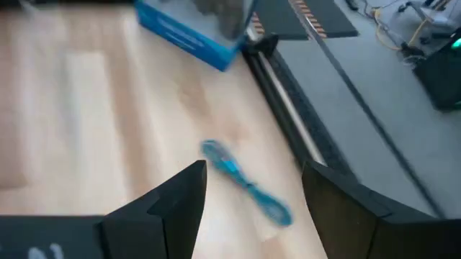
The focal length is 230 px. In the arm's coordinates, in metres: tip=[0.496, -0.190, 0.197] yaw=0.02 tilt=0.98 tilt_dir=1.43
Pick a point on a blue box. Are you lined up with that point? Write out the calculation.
Blue box: at (205, 31)
Spot straight below the gripper: (203, 238)
Gap right in the image ~ -0.027 m
Gap up in the image ~ 0.277 m
Image right, in the arm's axes = (cos(yaw), sin(yaw)) = (cos(0.02), sin(0.02)) = (1.000, 0.020)
Image up, in the arm's axes = (-sin(yaw), cos(yaw)) = (-0.020, 1.000)
Move = gap right * image right + gap up * image up = -0.027 * (1.000, 0.020) + 0.277 * (-0.020, 1.000) = (-0.033, 0.276) m
Goal = tip + move = (0.496, -0.190) + (-0.033, 0.276) = (0.463, 0.086) m
Distance to move = sqrt((-0.033)**2 + 0.276**2) = 0.278 m
Lined up (within 0.02 m)? 0.278 >= 0.02, so no
